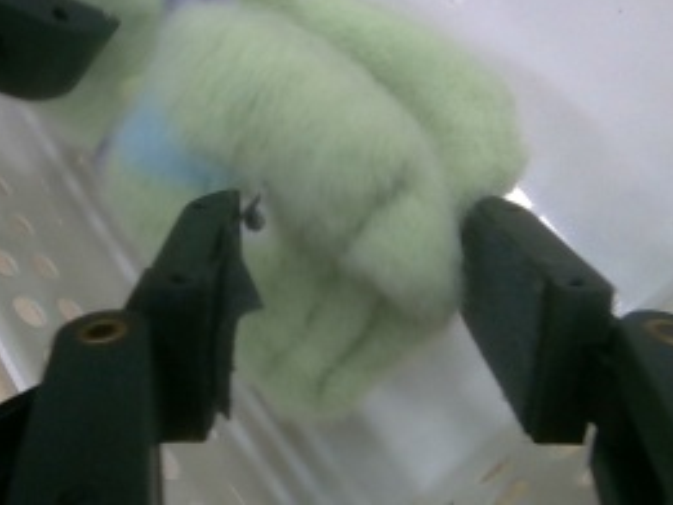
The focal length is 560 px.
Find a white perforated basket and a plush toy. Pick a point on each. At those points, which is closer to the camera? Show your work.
White perforated basket: at (645, 3), depth ≈ 15.0 cm
Plush toy: at (266, 88), depth ≈ 8.9 cm
Depths: 8.9 < 15.0
Closer: plush toy
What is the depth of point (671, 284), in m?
0.133
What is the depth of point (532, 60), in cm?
15.3
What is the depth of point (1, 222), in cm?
17.7
